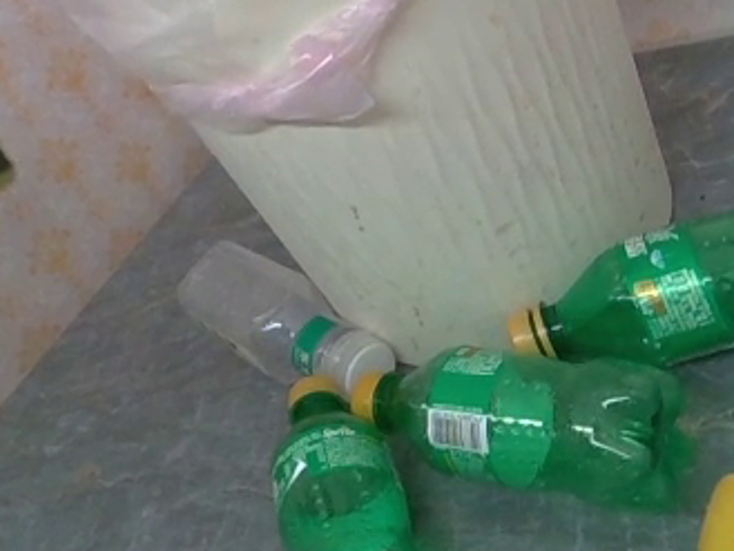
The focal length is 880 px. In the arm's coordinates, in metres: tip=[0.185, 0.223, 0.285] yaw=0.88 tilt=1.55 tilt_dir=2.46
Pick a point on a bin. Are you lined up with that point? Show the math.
Bin: pixel (411, 85)
Where the gripper would land if lowered vertically: below the image
Offset right in the image ≈ 0.024 m
Offset up in the image ≈ 0.293 m
Image right, in the arm's axes = (cos(yaw), sin(yaw)) = (cos(0.88), sin(0.88)) = (0.637, 0.771)
Image up, in the arm's axes = (-sin(yaw), cos(yaw)) = (-0.771, 0.637)
Move = offset right × image right + offset up × image up = 0.024 × (0.637, 0.771) + 0.293 × (-0.771, 0.637) = (-0.211, 0.205) m
Goal = tip + move = (0.185, 0.223) + (-0.211, 0.205) = (-0.026, 0.428) m
Distance to move = √((-0.211)² + 0.205²) = 0.294 m
Lined up (within 0.02 m)? 0.294 ≥ 0.02, so no
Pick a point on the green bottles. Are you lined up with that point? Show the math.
Green bottles: pixel (355, 543)
Where the gripper would land if lowered vertically: below the image
Offset right in the image ≈ -0.083 m
Offset up in the image ≈ 0.190 m
Image right, in the arm's axes = (cos(yaw), sin(yaw)) = (cos(0.88), sin(0.88)) = (0.637, 0.771)
Image up, in the arm's axes = (-sin(yaw), cos(yaw)) = (-0.771, 0.637)
Move = offset right × image right + offset up × image up = -0.083 × (0.637, 0.771) + 0.190 × (-0.771, 0.637) = (-0.199, 0.057) m
Goal = tip + move = (0.185, 0.223) + (-0.199, 0.057) = (-0.014, 0.280) m
Distance to move = √((-0.199)² + 0.057²) = 0.207 m
Lined up (within 0.02 m)? 0.207 ≥ 0.02, so no
